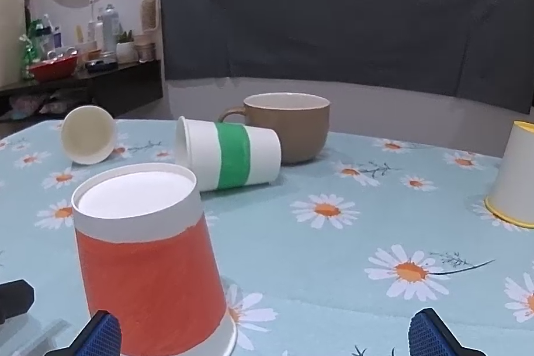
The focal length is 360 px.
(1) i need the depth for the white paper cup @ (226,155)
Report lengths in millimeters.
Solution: 306 mm from the camera.
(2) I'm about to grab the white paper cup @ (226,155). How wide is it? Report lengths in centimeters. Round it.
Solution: Looks like 6 cm.
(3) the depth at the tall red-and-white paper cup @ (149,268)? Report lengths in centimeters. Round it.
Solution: The depth is 13 cm.
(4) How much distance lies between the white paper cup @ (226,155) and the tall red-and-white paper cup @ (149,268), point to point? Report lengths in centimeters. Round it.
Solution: Straight line: 19 cm.
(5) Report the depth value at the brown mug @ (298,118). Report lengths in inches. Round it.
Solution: It's roughly 14 in from the lens.
